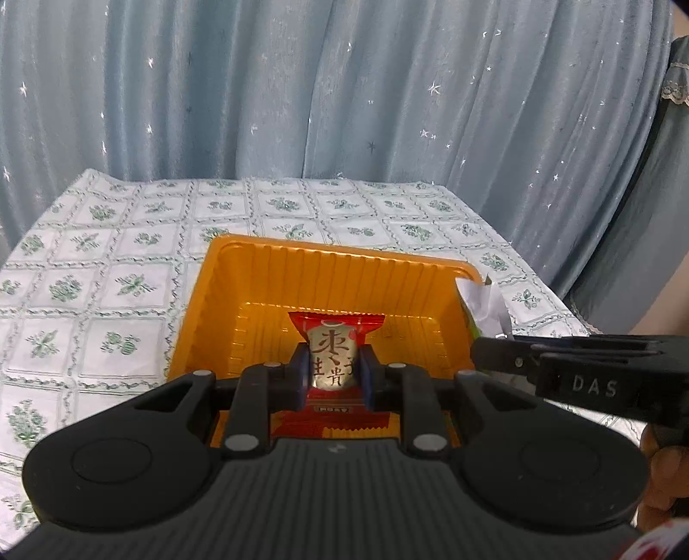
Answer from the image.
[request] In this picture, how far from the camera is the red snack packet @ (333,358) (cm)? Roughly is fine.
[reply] About 14 centimetres.
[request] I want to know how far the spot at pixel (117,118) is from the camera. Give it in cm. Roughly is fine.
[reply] 43 centimetres or so.
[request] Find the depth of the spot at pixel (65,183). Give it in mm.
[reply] Roughly 456 millimetres from the viewpoint.
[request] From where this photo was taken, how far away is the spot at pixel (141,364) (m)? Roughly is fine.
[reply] The depth is 0.24 metres.
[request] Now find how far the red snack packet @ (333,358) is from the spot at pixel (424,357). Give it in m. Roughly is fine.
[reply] Around 0.19 metres, point to point.
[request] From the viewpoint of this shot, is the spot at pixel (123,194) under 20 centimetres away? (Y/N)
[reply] N
